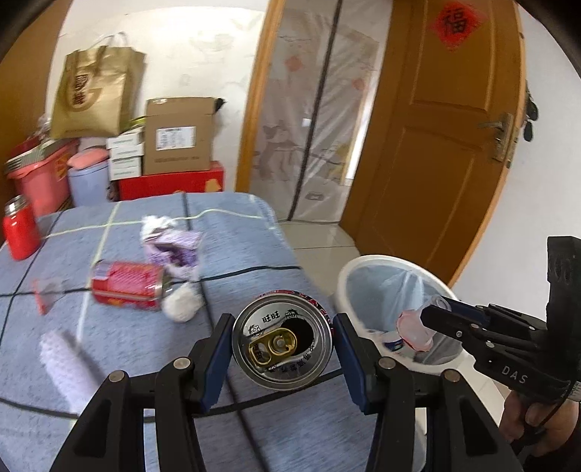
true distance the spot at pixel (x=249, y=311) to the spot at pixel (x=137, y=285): 0.151 meters.
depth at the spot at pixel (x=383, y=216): 1.206 meters.
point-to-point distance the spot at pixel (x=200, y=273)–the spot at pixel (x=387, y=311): 0.344 meters.
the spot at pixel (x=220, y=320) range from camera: 0.104 meters.
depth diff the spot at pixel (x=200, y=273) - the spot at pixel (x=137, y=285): 0.091 meters.
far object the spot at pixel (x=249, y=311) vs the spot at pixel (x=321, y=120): The spot at pixel (x=321, y=120).
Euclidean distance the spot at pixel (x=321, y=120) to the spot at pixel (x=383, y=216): 0.670 meters.
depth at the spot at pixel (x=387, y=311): 0.405 meters.
